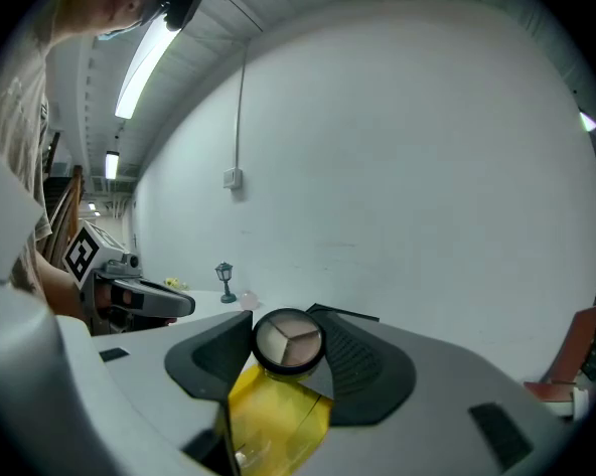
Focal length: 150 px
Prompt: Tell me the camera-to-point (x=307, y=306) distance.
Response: ~56.5 cm

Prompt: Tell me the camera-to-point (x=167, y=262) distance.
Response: ~130.1 cm

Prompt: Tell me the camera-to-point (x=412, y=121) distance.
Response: ~34.5 cm

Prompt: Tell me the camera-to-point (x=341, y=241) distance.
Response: ~49.2 cm

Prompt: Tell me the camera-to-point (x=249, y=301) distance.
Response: ~58.5 cm

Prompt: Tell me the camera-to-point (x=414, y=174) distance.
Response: ~37.0 cm

